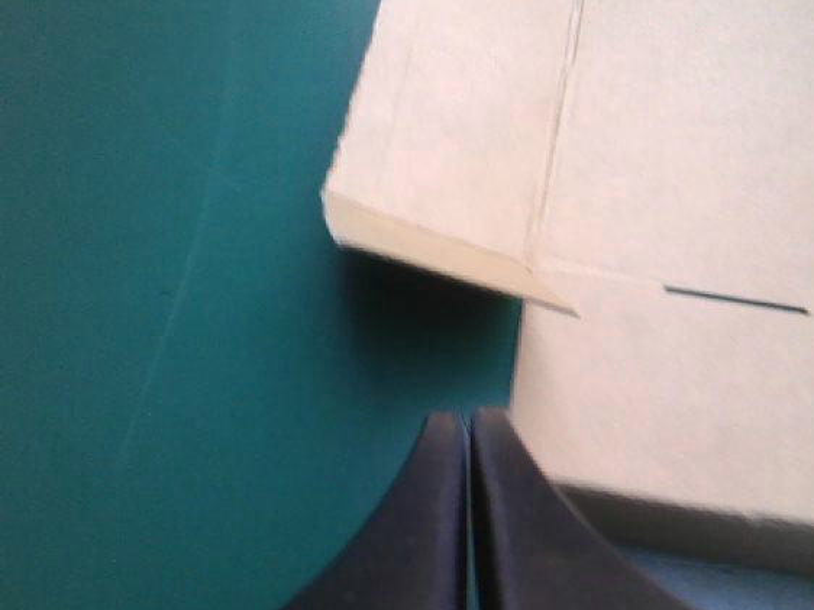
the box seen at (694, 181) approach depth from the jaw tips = 22.7 cm
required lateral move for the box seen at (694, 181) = right
